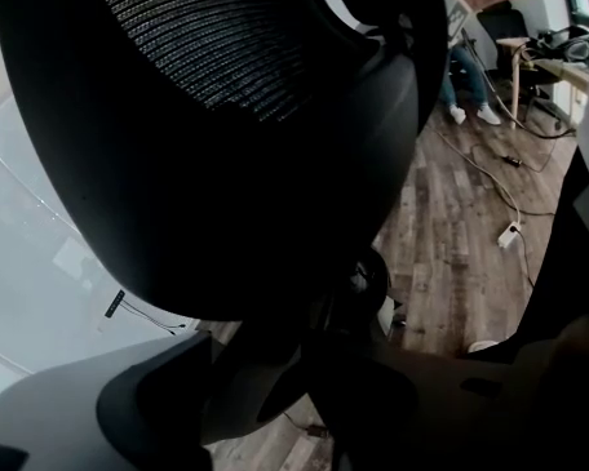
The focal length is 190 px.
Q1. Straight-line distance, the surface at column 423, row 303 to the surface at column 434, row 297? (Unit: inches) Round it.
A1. 3 inches.

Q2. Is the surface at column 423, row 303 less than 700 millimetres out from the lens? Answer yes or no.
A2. No.

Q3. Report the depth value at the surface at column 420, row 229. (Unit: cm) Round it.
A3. 117 centimetres.

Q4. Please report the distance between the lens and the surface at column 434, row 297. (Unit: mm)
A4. 899 millimetres.

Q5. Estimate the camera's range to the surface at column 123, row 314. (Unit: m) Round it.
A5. 1.02 metres.

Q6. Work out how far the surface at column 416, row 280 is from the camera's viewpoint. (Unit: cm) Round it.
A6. 100 centimetres.

